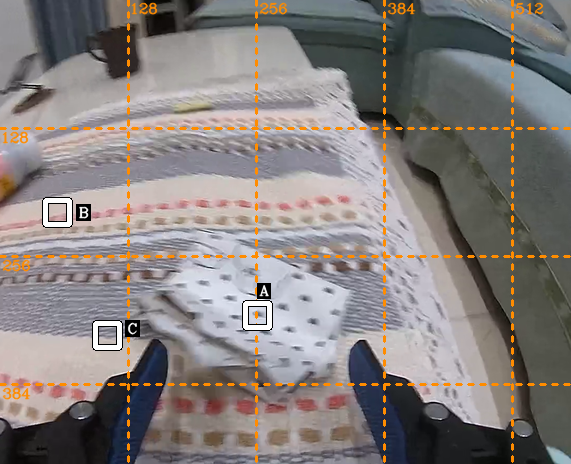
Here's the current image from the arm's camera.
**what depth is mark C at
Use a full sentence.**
Seen from the camera, mark C lies at a depth of 0.135 m.

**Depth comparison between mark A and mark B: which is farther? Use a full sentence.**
From the camera's viewpoint, the farther of mark A and mark B is mark B.

